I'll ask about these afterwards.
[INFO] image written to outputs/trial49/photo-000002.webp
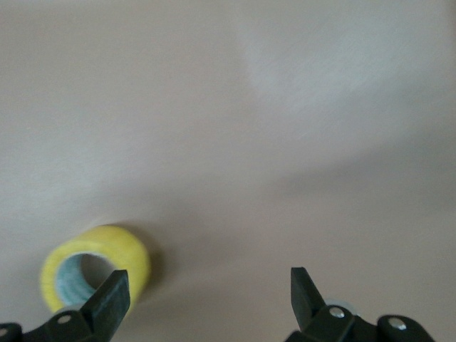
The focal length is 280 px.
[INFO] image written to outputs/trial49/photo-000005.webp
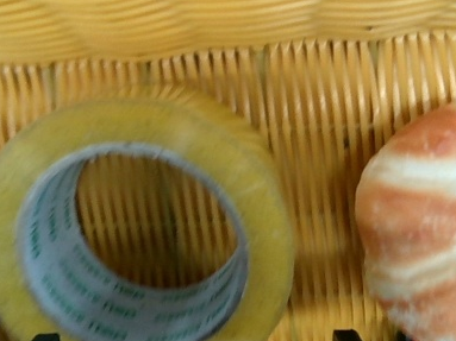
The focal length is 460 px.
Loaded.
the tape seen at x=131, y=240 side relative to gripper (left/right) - Left
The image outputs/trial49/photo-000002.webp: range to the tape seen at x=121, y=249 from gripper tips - 19.3cm
